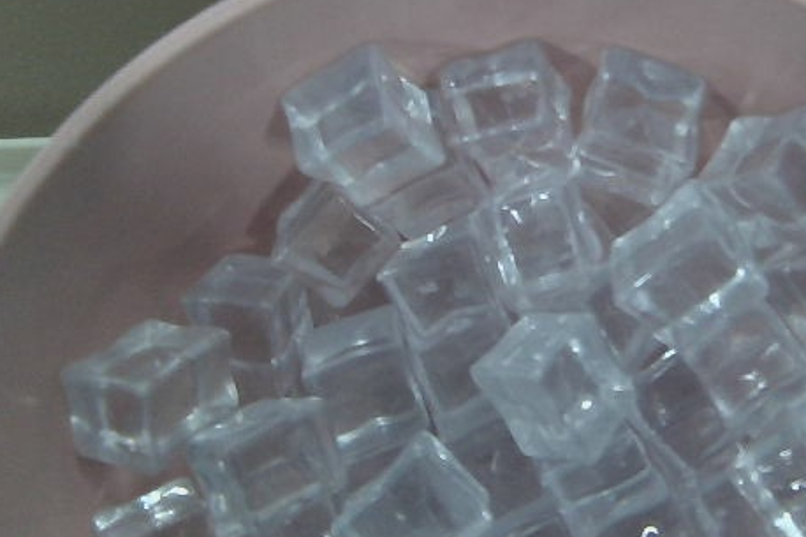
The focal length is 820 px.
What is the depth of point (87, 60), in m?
0.23
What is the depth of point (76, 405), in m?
0.15
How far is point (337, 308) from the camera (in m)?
0.18
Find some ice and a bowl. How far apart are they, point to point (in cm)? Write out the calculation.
Ice: at (139, 395), depth ≈ 15.5 cm
Bowl: at (166, 173), depth ≈ 14.9 cm
Gap in the image plane ≈ 4.3 cm
Depth gap = 15.5 - 14.9 = 0.6 cm
Distance = √(gap in the image plane² + depth gap²) = √(4.3² + 0.6²) = 4.3 cm
